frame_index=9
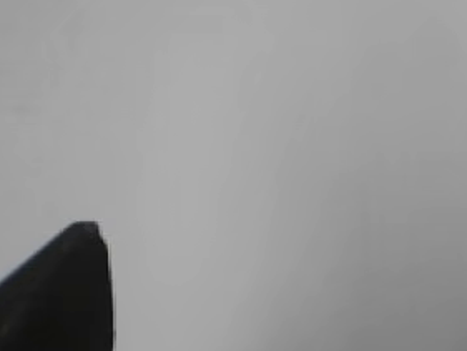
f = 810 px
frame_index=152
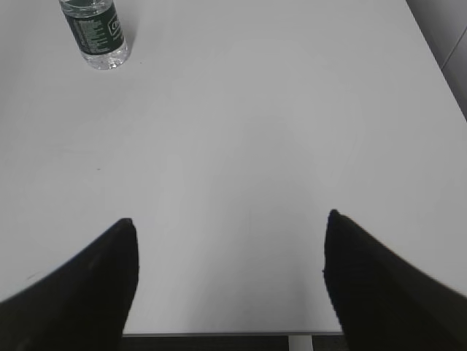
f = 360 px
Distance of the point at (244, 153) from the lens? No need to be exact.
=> 0.41 m.
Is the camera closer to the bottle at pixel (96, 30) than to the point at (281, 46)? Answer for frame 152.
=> Yep.
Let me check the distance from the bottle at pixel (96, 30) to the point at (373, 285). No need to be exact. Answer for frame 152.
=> 0.44 m.
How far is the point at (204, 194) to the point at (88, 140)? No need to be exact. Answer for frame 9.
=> 0.06 m.
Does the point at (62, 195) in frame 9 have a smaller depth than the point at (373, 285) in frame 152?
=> Nope.
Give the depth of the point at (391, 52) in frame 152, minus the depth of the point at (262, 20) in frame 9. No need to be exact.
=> 0.09 m.
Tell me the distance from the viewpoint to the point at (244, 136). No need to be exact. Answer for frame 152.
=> 0.42 m.
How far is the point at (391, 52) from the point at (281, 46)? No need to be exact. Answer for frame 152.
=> 0.16 m.
